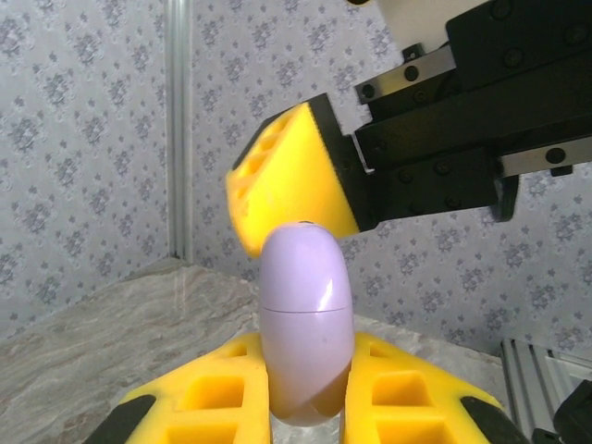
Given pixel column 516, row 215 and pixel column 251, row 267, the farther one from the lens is pixel column 251, row 267.
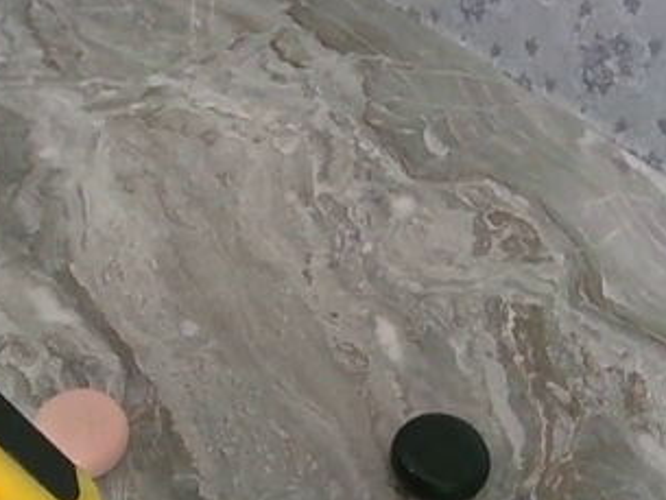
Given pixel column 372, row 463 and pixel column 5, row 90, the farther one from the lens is pixel column 5, row 90.
